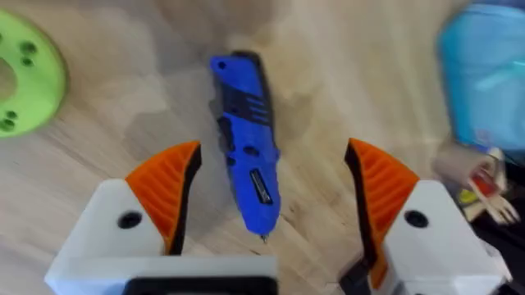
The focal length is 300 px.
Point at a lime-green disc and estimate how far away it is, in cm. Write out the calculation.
Pixel: (25, 78)
Opposite edges: (33, 25), (33, 129)
Span in pixels = 129 - 25 = 104 px
Actual span ≈ 7.6 cm
Distance from the camera = focal length · actual span / span in pixels = 300 · 7.6 / 104 = 21.9 cm
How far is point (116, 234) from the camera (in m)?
0.115
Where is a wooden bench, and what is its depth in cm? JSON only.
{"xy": [344, 74], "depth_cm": 34.0}
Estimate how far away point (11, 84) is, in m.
0.223
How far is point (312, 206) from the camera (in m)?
0.408
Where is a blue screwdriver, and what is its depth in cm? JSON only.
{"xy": [247, 139], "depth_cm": 28.2}
